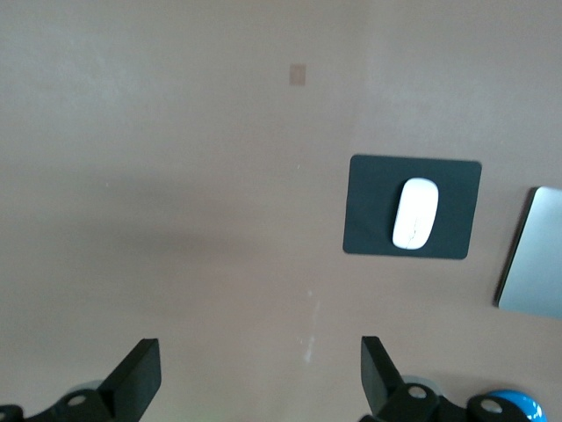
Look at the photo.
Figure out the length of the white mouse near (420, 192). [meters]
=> about 0.114 meters
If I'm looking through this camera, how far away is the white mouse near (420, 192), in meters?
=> about 0.524 meters
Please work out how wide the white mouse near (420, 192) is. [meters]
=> about 0.058 meters
